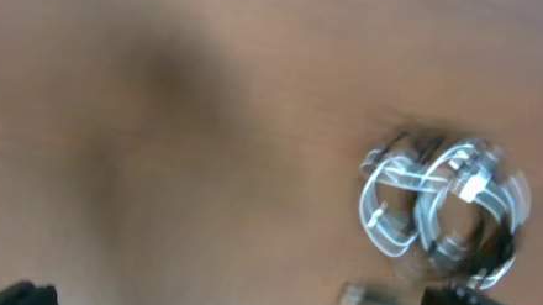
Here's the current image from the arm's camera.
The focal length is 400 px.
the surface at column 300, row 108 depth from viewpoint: 37.0 cm
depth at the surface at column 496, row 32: 49.4 cm
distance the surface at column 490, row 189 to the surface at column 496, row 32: 20.2 cm
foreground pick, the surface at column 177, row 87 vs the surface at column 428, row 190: the surface at column 177, row 87
